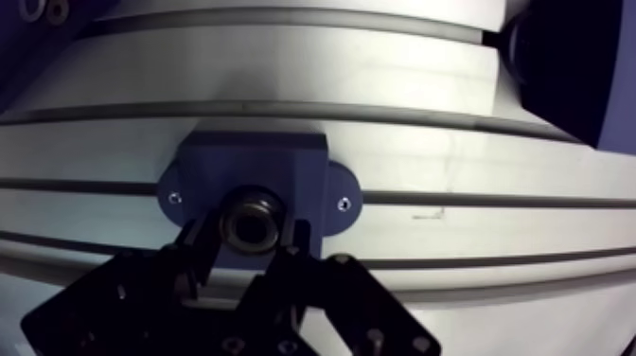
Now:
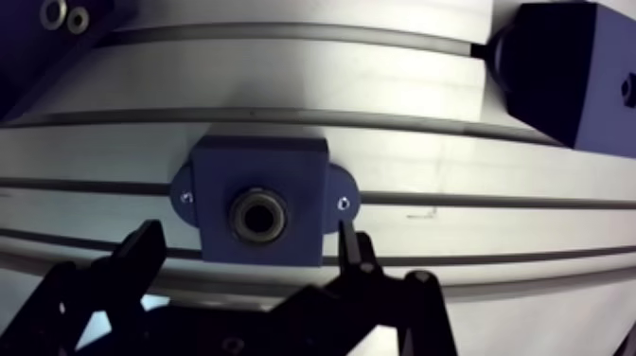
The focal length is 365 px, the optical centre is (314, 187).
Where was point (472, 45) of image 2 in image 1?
[484, 33]
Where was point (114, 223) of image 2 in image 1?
[104, 224]
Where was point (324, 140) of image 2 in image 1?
[323, 136]
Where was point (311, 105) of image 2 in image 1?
[309, 97]
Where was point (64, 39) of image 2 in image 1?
[45, 31]
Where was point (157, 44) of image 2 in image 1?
[142, 33]
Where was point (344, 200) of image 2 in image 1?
[344, 200]
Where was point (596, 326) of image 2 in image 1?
[605, 328]
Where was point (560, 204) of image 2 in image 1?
[574, 204]
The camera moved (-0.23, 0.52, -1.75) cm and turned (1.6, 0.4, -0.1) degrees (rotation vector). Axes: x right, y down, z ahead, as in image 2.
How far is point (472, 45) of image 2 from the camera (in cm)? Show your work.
In image 1: (484, 33)
Lens distortion: too large to triangulate
Depth ≈ 20.0 cm
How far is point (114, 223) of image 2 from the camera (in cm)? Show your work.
In image 1: (104, 224)
Lens distortion: too large to triangulate
Depth ≈ 23.5 cm
